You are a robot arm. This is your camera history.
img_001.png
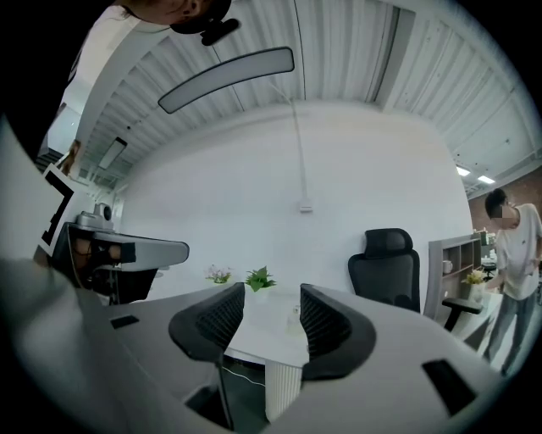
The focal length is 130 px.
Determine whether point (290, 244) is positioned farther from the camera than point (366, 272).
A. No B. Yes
B. Yes
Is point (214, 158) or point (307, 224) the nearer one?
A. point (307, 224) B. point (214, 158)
A. point (307, 224)
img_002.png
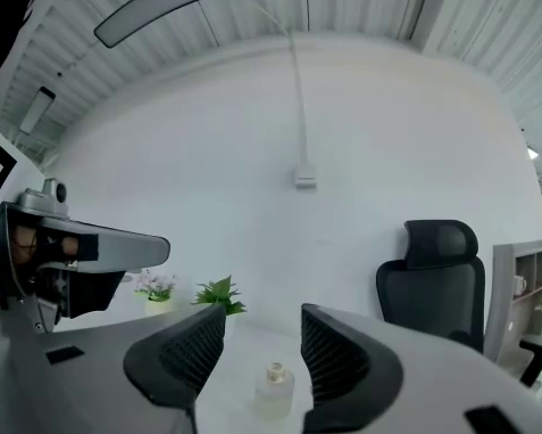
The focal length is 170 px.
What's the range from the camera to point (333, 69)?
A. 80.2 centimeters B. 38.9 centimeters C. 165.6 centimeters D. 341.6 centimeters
A. 80.2 centimeters
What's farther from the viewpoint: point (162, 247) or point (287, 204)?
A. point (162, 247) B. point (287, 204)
B. point (287, 204)
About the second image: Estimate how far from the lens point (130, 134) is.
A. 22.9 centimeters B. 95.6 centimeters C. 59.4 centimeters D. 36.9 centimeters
B. 95.6 centimeters
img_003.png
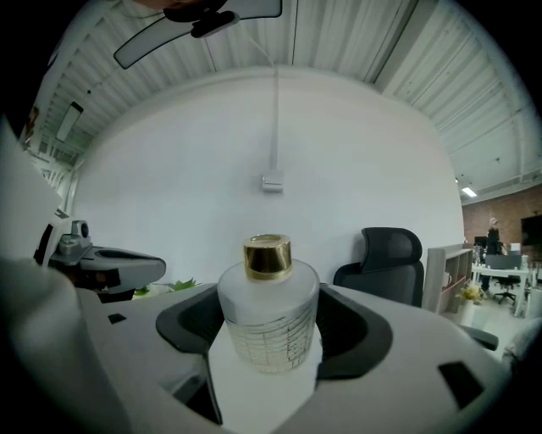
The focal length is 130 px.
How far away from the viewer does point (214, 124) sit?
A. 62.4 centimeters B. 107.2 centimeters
A. 62.4 centimeters
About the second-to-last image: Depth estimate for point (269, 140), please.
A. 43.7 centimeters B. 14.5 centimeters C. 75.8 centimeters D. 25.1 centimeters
C. 75.8 centimeters
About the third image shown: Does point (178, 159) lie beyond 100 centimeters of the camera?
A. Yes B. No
B. No
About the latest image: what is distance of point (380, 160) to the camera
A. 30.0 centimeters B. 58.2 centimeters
B. 58.2 centimeters
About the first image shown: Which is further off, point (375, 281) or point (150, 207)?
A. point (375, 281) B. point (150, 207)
B. point (150, 207)
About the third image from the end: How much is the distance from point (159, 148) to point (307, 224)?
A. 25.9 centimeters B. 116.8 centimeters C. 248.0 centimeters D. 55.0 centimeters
C. 248.0 centimeters
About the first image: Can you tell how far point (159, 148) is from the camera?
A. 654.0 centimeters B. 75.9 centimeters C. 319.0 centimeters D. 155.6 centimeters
D. 155.6 centimeters
